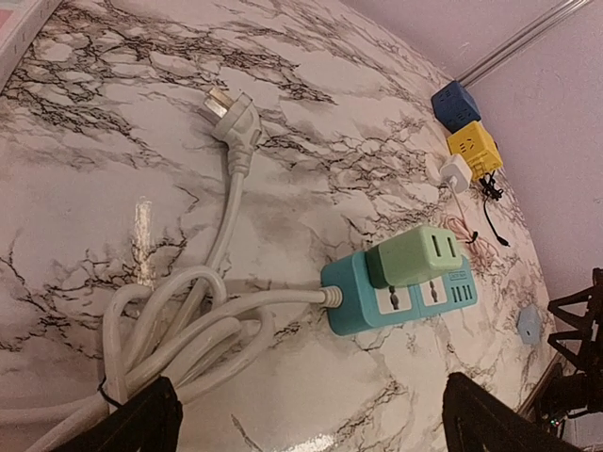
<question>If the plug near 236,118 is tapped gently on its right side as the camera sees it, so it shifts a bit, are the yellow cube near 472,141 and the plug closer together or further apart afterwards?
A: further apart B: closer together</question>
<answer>A</answer>
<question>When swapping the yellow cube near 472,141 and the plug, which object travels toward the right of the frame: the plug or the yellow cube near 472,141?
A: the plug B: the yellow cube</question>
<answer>A</answer>
